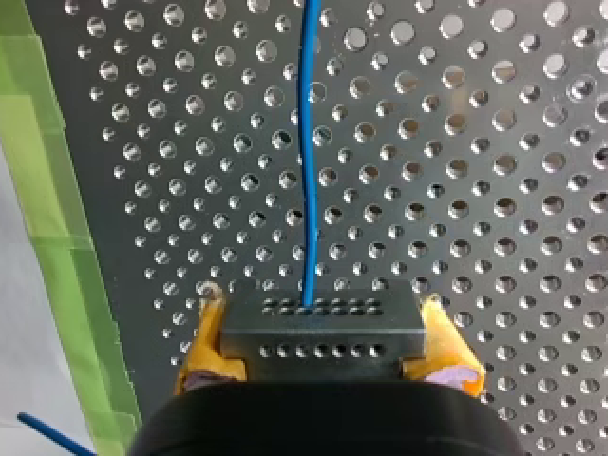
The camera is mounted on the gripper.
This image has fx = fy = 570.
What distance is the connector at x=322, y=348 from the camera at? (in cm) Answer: Approx. 11.4 cm.
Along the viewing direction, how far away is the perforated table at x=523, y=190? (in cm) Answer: Approx. 25.8 cm.
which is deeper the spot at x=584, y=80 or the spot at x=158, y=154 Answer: The spot at x=158, y=154.
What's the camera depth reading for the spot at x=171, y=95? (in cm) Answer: Approx. 27.8 cm.
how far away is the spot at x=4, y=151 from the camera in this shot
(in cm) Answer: Approx. 31.4 cm.
